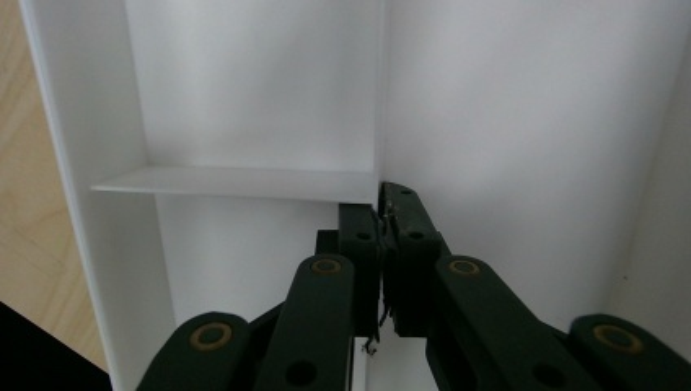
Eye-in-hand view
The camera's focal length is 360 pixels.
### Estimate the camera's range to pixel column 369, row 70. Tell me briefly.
Approximately 102 mm.

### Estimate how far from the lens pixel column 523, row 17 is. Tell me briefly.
Approximately 94 mm.

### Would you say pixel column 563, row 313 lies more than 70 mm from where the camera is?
Yes

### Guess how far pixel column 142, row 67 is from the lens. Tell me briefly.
Roughly 110 mm.

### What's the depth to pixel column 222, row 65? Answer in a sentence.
The depth is 107 mm.

